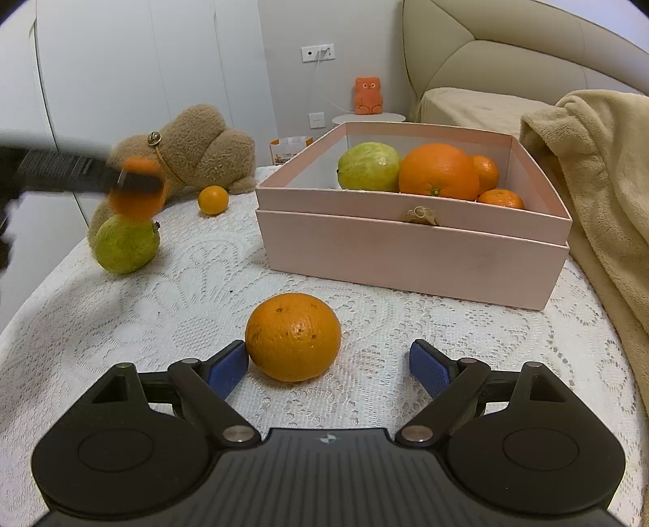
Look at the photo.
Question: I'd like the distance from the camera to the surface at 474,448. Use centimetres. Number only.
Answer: 4.8

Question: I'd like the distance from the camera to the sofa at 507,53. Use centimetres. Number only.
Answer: 89.2

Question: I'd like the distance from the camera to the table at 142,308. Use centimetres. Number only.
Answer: 20.8

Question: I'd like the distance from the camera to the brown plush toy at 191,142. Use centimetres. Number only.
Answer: 30.2

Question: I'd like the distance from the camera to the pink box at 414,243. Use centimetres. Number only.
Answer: 17.0

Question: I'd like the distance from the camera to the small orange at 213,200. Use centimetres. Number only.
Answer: 30.5

